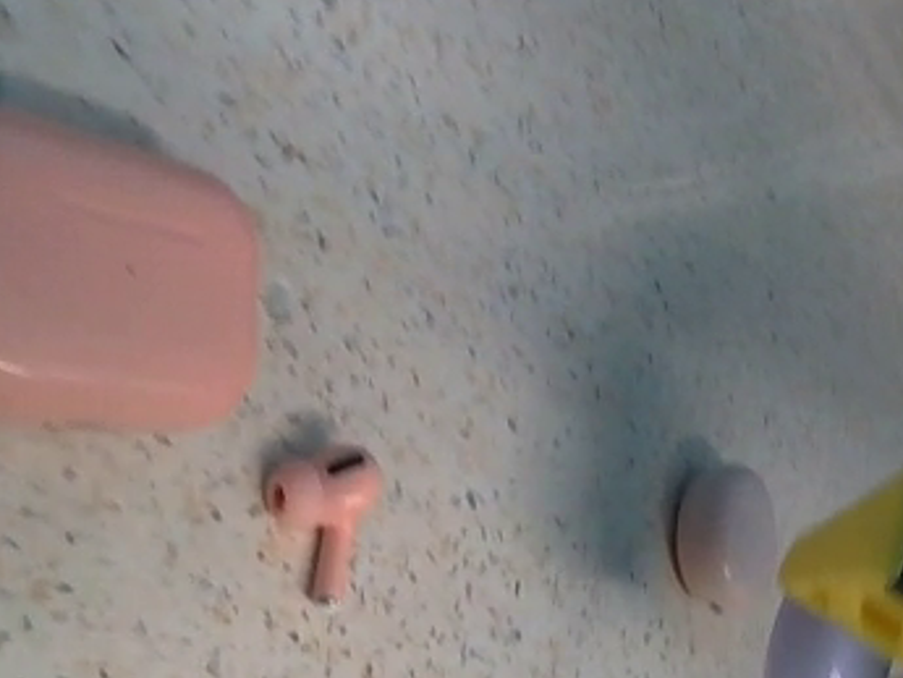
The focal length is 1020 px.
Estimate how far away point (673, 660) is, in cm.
32.8
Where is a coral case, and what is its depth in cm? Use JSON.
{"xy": [64, 270], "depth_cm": 14.4}
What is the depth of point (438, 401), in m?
0.240
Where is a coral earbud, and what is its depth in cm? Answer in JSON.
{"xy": [320, 506], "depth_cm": 19.5}
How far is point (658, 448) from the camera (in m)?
0.330
